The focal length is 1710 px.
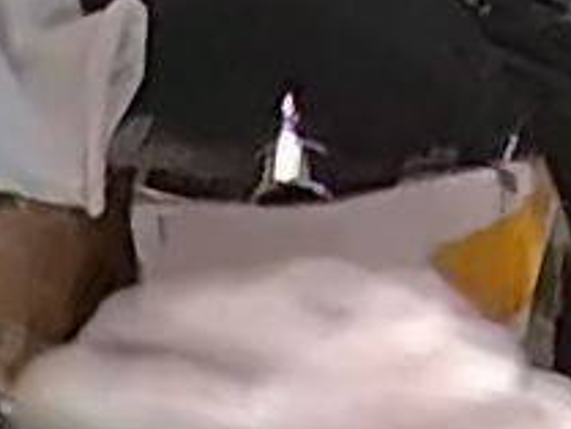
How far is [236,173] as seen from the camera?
53.3cm

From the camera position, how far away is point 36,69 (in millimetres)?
521

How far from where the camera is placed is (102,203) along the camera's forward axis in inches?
19.80

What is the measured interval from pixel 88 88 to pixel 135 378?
140mm

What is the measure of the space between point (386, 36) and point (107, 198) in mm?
98

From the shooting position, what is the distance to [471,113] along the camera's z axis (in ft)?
1.731

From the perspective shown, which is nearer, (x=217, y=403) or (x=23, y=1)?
(x=217, y=403)

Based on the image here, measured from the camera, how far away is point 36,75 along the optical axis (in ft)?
1.708

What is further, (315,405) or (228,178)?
(228,178)

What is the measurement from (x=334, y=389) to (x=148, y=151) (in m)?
0.189

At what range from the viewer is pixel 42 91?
20.35 inches

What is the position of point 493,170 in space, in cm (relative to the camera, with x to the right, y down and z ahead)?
(6.2, -1.3, 51.0)

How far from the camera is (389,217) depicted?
0.508 metres

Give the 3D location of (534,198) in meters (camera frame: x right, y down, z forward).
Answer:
(0.076, -0.005, 0.521)

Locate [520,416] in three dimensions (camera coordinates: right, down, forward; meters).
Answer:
(0.051, 0.043, 0.367)

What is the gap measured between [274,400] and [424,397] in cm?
3.4

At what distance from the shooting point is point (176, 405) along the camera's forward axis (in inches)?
15.04

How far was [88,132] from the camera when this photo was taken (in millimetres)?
506

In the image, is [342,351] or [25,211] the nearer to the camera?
[342,351]

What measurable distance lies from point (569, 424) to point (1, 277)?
0.197 m

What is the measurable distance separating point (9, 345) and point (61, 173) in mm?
56
